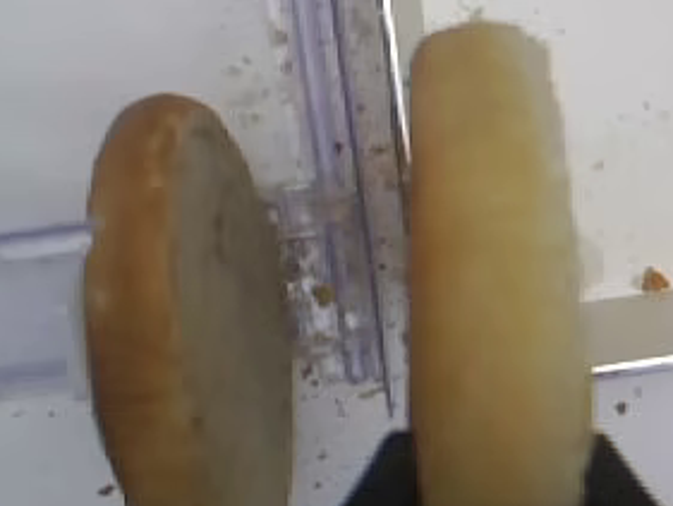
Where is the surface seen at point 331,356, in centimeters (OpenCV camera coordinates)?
(-0.1, 2.4, 27.0)

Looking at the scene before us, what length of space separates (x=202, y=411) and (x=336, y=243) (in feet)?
0.294

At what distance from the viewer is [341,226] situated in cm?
26.3

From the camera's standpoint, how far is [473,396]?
0.094 meters

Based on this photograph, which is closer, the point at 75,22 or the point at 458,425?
the point at 458,425

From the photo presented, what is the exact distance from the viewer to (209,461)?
0.181 meters

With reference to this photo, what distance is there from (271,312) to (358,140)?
0.044 meters

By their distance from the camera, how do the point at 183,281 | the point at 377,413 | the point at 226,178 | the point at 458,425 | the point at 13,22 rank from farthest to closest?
the point at 377,413, the point at 13,22, the point at 226,178, the point at 183,281, the point at 458,425

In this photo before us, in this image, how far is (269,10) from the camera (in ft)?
0.831

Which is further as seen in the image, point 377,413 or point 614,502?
point 377,413

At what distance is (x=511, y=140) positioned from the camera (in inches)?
3.99

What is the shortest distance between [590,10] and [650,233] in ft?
0.173

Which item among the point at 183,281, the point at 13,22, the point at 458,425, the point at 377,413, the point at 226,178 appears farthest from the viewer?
the point at 377,413

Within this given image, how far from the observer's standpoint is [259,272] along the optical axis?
23.5 centimetres

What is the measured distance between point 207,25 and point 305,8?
0.021 metres

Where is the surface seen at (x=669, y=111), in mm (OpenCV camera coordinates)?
(75, -32, 257)

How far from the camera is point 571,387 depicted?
0.312ft

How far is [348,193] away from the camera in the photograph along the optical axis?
26.1cm

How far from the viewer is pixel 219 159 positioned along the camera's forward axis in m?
0.214

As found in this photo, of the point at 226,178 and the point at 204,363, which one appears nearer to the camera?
the point at 204,363

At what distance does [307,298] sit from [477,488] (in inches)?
6.78

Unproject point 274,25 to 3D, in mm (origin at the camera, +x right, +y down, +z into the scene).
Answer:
(-13, -49, 254)

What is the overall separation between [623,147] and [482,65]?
15.9 cm
